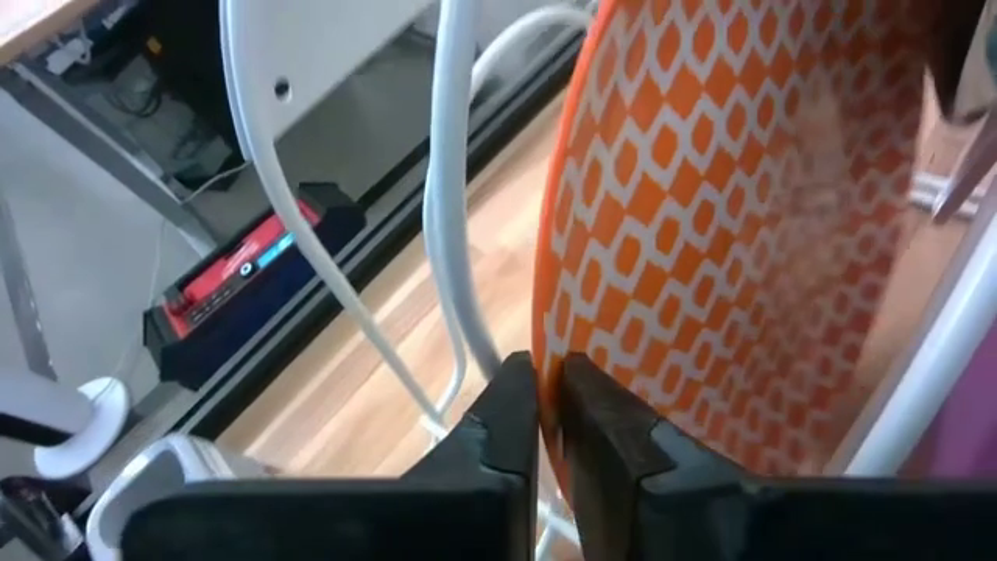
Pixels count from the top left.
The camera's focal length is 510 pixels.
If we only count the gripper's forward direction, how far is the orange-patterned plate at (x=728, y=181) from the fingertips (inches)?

The orange-patterned plate at (x=728, y=181): 1.2 in.

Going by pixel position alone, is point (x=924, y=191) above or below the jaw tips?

In the picture, point (x=924, y=191) is above the jaw tips.

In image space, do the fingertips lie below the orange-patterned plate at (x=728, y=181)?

Yes.

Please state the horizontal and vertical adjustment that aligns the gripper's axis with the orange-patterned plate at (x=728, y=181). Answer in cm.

Shift 4.6 cm to the right and 3.7 cm up.

